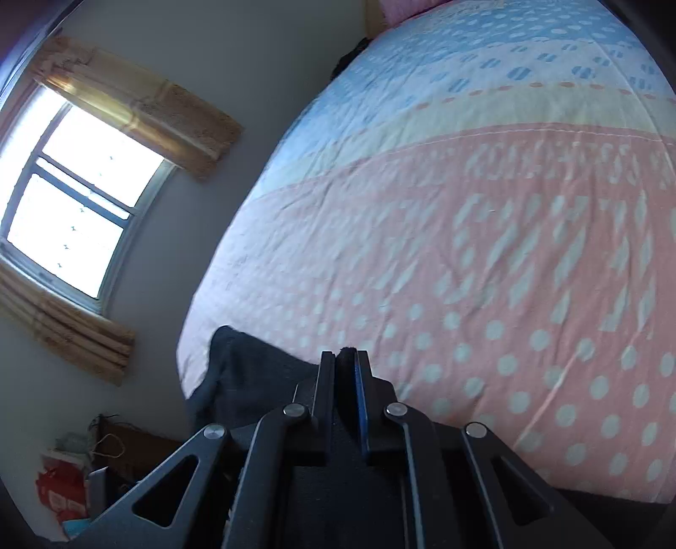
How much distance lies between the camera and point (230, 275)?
41.0 centimetres

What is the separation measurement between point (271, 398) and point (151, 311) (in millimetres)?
1327

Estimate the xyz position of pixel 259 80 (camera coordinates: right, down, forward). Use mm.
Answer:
(-506, -1306, 1159)

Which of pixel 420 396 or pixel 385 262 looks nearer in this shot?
pixel 420 396

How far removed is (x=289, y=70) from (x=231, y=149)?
0.752 metres

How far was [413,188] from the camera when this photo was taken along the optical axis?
0.188 meters

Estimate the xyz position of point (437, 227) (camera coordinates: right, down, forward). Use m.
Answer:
(0.063, -0.041, 0.158)

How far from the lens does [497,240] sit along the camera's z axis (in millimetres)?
125

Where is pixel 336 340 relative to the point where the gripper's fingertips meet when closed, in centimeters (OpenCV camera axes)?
(-0.5, -0.1, 5.4)

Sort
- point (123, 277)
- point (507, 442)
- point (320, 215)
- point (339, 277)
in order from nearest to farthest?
point (507, 442)
point (339, 277)
point (320, 215)
point (123, 277)

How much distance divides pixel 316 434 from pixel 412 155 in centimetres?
22.6

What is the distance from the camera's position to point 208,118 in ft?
3.368

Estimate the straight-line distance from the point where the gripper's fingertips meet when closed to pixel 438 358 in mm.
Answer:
50

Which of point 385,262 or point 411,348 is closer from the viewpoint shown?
point 411,348

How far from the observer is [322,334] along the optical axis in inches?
7.72

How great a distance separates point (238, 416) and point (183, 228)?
1.257 m

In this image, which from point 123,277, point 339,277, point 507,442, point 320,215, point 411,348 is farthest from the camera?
point 123,277

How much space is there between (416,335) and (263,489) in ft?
0.382

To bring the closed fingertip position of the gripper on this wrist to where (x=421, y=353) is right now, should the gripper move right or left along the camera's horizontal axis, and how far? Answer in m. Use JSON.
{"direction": "right", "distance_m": 0.043}

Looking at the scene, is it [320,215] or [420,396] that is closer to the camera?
[420,396]

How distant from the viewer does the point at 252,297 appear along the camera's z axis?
31.1 cm

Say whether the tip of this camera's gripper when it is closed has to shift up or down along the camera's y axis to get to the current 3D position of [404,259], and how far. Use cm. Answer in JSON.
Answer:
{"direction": "up", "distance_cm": 5.7}

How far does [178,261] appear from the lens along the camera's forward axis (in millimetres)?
1160

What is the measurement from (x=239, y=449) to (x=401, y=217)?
17.8 cm

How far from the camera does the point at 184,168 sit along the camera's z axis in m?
1.020

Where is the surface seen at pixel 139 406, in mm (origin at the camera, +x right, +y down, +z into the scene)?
(-1223, 706, 1101)

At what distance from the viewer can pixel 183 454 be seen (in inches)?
2.01
